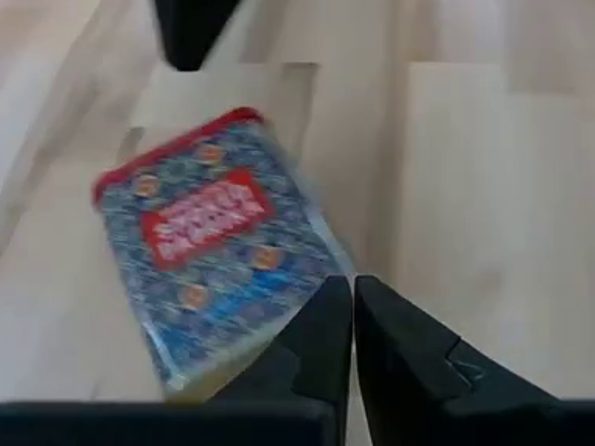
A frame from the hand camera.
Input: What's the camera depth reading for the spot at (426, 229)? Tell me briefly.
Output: 0.193 m.
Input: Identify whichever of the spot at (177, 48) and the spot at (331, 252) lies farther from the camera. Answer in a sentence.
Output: The spot at (177, 48) sits farther back.
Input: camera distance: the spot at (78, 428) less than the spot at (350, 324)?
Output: Yes.
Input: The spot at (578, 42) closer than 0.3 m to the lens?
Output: Yes.
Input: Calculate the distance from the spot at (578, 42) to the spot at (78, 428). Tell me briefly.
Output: Roughly 0.265 m in a straight line.
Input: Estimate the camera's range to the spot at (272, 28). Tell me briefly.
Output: 0.270 m from the camera.
